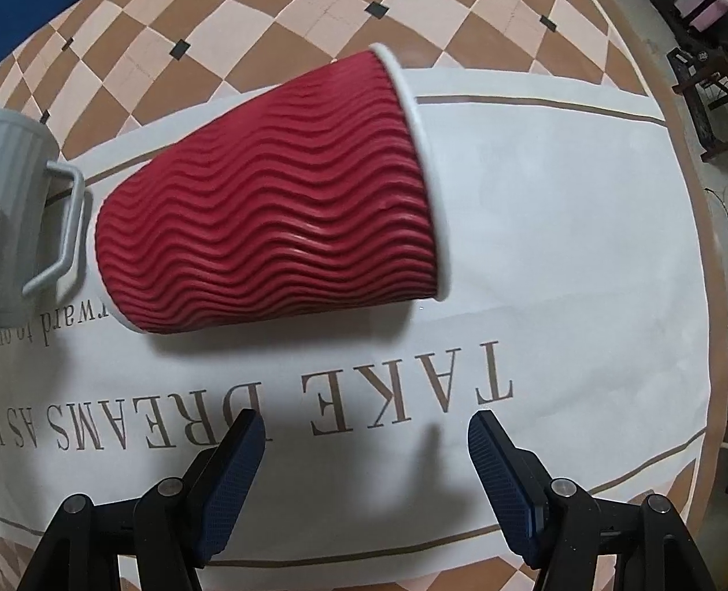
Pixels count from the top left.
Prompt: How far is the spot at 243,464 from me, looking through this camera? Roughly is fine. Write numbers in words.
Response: Ninety millimetres.

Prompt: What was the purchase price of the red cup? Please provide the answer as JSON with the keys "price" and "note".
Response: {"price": null, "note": "The purchase price cannot be determined from the photo."}

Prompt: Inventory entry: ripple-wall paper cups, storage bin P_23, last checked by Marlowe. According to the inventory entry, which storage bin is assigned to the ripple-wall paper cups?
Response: Storage bin P_23.

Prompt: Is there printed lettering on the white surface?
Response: Yes, there is.

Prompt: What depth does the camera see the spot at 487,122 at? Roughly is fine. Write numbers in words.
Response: One hundred fifty-nine millimetres.

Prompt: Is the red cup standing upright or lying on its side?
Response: Lying on its side.

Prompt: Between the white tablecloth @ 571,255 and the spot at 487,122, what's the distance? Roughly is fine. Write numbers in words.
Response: Seventy-nine millimetres.

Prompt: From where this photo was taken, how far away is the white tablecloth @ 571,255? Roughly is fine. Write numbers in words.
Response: One hundred fifty-seven millimetres.

